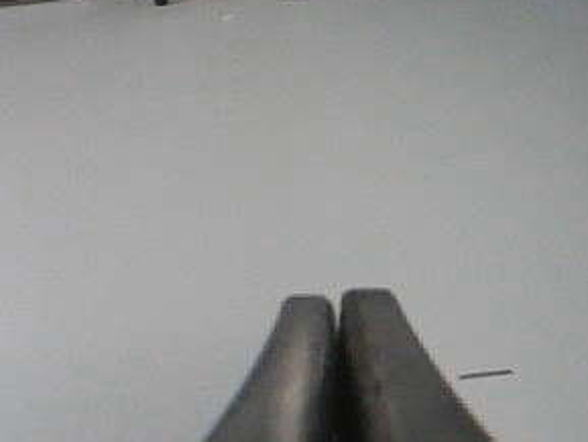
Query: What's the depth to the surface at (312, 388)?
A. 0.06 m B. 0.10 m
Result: B
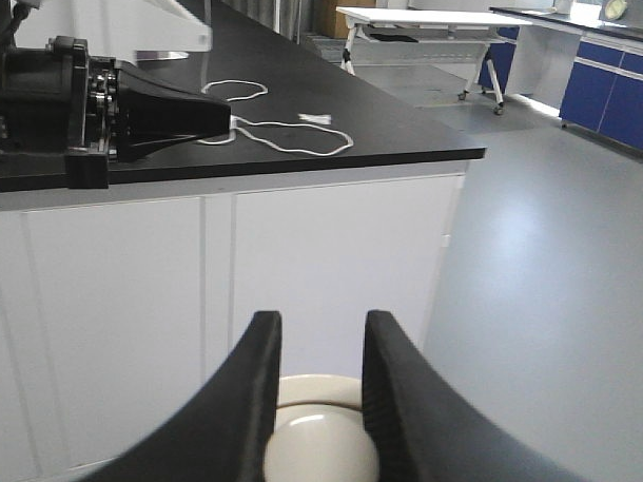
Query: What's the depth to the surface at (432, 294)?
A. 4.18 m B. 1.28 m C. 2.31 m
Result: B
